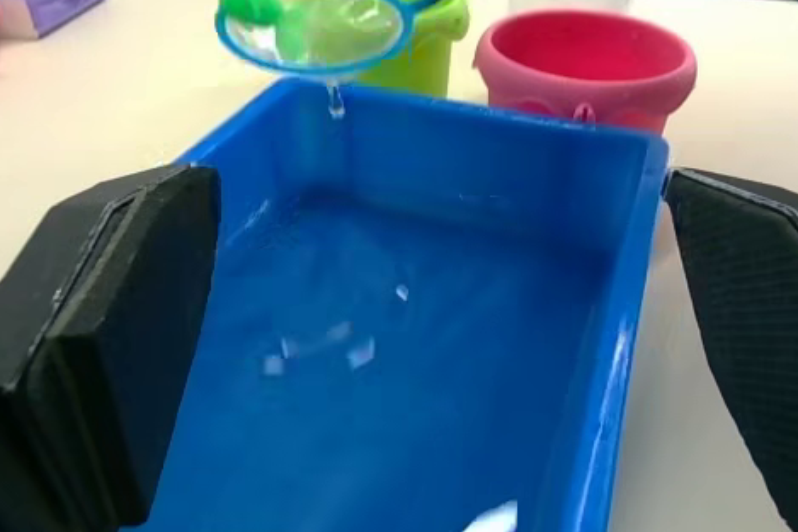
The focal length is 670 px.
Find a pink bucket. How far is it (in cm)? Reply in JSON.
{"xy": [603, 68], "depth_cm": 36.6}
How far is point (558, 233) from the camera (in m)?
0.32
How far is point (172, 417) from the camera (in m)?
0.08
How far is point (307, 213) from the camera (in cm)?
35.0
